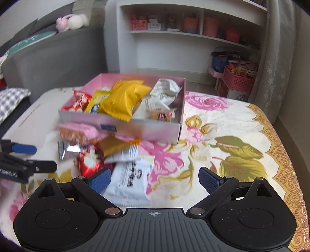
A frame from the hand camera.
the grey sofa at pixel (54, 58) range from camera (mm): 501
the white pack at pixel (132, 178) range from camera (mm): 182
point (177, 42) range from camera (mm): 985
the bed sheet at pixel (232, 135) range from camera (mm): 264
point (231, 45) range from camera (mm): 866
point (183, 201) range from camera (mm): 175
